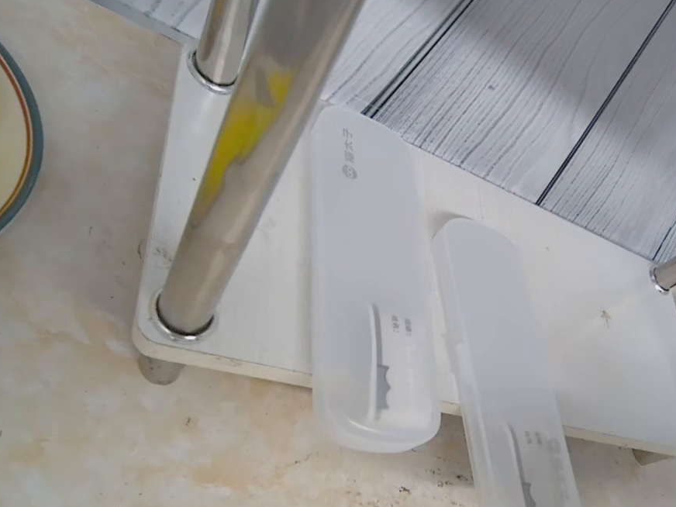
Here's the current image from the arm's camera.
**Point <336, 380> is how far from the camera? A rough figure will do.**
11 inches

**Quick one: point <614, 296> nearer the lens than point <22, 106>?**
No

**How far from the camera would you say point <263, 39> is? A rough figure will do.**
6 inches

**What distance separates point <225, 381> from the camera? A rough figure will do.**
13 inches

